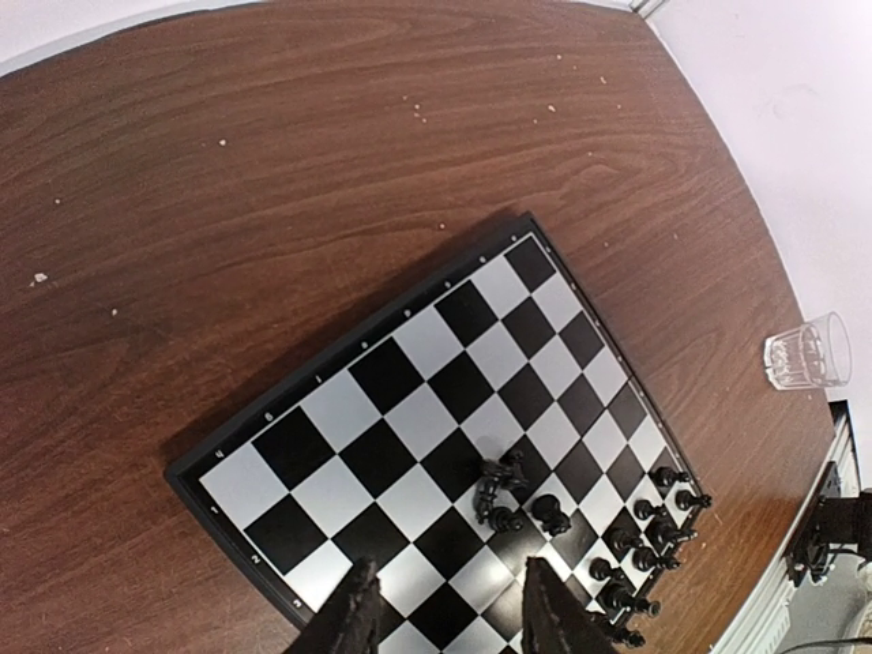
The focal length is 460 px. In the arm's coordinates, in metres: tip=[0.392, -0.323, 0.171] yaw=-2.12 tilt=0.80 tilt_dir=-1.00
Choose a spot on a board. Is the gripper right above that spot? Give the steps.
Board: at (352, 462)
Going straight down, the gripper lands at: (339, 512)
Error right in the picture ≈ 0.006 m
Error up in the picture ≈ 0.026 m
Picture right, in the arm's axes = (cos(yaw), sin(yaw)) = (cos(-2.12), sin(-2.12)) = (-0.522, -0.853)
Picture up, in the arm's axes = (-sin(yaw), cos(yaw)) = (0.853, -0.522)
Move = error right × picture right + error up × picture up = 0.006 × (-0.522, -0.853) + 0.026 × (0.853, -0.522) = (0.019, -0.019) m
Target = tip + move = (0.392, -0.323) + (0.019, -0.019) = (0.411, -0.342) m
Distance to move = √(0.019² + (-0.019)²) = 0.027 m
Lined up (within 0.02 m)? 0.027 ≥ 0.02, so no
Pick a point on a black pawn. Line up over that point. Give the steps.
Black pawn: at (686, 500)
Going straight down, the gripper lands at: (339, 512)
Error right in the picture ≈ 0.267 m
Error up in the picture ≈ -0.010 m, ignoring height (the point only appears above the landing spot because of the viewpoint)
Picture right, in the arm's axes = (cos(yaw), sin(yaw)) = (cos(-2.12), sin(-2.12)) = (-0.522, -0.853)
Picture up, in the arm's axes = (-sin(yaw), cos(yaw)) = (0.853, -0.522)
Move = error right × picture right + error up × picture up = 0.267 × (-0.522, -0.853) + (-0.010) × (0.853, -0.522) = (-0.148, -0.223) m
Target = tip + move = (0.392, -0.323) + (-0.148, -0.223) = (0.244, -0.546) m
Distance to move = √((-0.148)² + (-0.223)²) = 0.268 m
Already lined up (within 0.02 m)? 0.268 ≥ 0.02, so no
